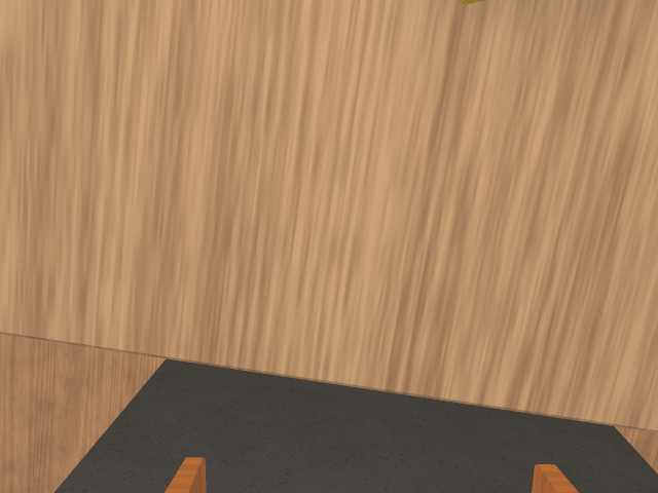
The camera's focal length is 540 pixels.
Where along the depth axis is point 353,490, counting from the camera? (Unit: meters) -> Roughly 0.509 m
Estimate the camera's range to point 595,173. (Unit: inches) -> Roughly 8.2 in
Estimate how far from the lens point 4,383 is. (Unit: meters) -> Roughly 1.167 m
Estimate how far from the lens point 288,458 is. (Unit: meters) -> Roughly 0.544 m
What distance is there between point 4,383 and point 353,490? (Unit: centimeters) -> Roughly 98.2 cm
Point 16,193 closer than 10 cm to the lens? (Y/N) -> N
